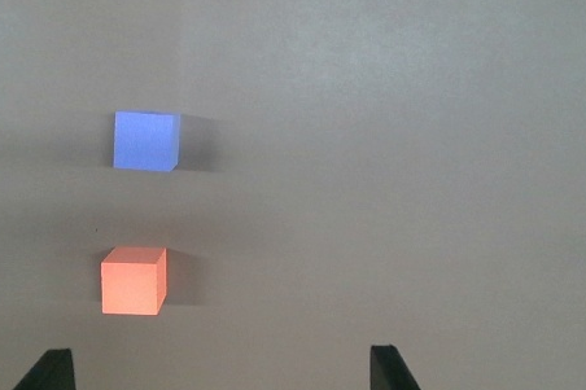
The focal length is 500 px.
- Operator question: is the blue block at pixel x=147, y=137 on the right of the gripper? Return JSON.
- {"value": false}
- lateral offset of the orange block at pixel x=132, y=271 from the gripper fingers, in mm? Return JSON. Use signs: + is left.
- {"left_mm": 122}
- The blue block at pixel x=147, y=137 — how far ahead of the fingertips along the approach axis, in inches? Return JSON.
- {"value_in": 14.7}
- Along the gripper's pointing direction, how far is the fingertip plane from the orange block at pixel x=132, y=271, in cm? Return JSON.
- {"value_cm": 38.5}
